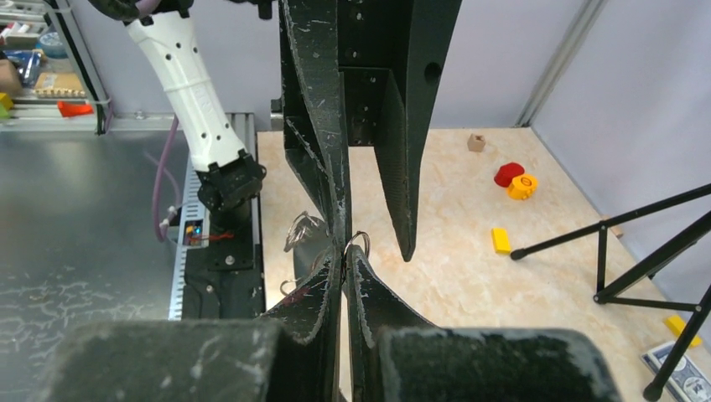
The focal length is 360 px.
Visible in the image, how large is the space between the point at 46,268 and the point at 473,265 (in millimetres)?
667

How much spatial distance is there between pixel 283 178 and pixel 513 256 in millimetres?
455

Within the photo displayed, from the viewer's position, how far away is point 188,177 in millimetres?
674

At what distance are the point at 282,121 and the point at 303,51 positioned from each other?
2.69 inches

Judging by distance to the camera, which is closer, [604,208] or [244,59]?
[244,59]

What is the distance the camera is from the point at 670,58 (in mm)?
656

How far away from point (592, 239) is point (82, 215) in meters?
0.934

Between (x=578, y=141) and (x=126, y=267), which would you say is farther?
(x=578, y=141)

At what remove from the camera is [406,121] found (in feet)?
0.498

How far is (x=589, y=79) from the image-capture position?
0.812 metres

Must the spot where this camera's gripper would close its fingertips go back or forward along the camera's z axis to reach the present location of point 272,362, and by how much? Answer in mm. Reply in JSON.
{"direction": "back", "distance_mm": 118}

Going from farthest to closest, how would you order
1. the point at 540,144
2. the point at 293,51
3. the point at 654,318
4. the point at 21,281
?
the point at 540,144
the point at 654,318
the point at 21,281
the point at 293,51

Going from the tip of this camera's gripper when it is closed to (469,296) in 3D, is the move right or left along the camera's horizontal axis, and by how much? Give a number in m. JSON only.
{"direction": "right", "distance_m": 0.191}

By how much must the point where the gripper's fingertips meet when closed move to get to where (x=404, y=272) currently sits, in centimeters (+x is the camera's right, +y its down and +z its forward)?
(8.6, 9.6, 46.2)

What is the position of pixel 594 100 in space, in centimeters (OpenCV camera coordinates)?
(53.5, -23.0, 80.1)

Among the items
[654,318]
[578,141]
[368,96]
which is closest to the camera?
[368,96]

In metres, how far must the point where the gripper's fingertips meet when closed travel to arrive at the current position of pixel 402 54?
0.086

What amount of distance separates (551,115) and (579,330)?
22.16 inches

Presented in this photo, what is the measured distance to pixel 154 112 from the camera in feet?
2.517

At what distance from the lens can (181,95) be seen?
45.1cm

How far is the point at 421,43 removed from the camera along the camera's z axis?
0.478 feet

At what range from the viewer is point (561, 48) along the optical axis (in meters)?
0.848

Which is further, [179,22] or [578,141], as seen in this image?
[578,141]

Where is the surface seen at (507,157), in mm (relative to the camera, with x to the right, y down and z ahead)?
(361, -108, 857)

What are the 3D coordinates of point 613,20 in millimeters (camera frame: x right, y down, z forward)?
(538, -382, 747)

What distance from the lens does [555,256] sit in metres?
0.680

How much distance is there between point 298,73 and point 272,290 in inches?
18.38
